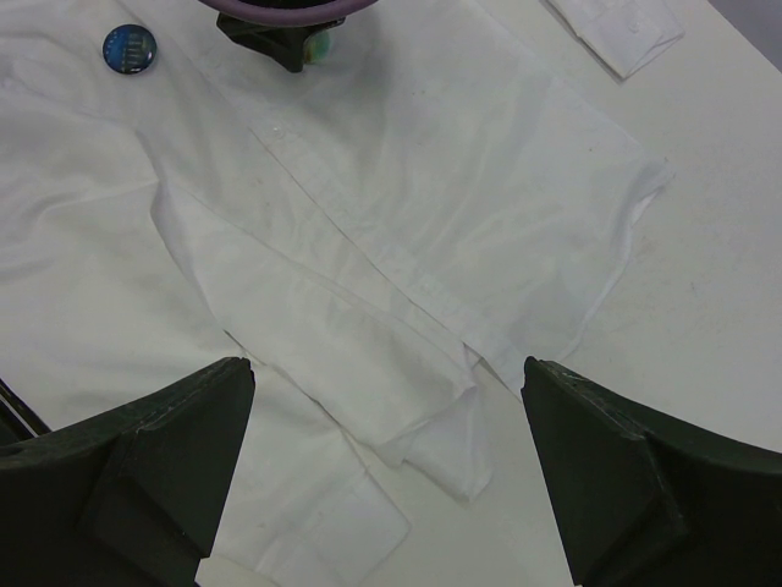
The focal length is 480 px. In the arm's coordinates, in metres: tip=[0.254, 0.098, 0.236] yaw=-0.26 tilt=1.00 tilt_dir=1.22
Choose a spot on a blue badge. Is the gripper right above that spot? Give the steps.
Blue badge: at (128, 45)
Going straight down, the gripper lands at: (341, 351)
Offset right in the image ≈ -0.175 m
Offset up in the image ≈ 0.245 m
Image right, in the arm's axes = (cos(yaw), sin(yaw)) = (cos(-0.26), sin(-0.26)) = (0.966, -0.257)
Image up, in the arm's axes = (-sin(yaw), cos(yaw)) = (0.257, 0.966)
Move = offset right × image right + offset up × image up = -0.175 × (0.966, -0.257) + 0.245 × (0.257, 0.966) = (-0.106, 0.282) m
Goal = tip + move = (0.254, 0.098) + (-0.106, 0.282) = (0.148, 0.380) m
Length of the move = √((-0.106)² + 0.282²) = 0.301 m
Lined up (within 0.02 m)? 0.301 ≥ 0.02, so no
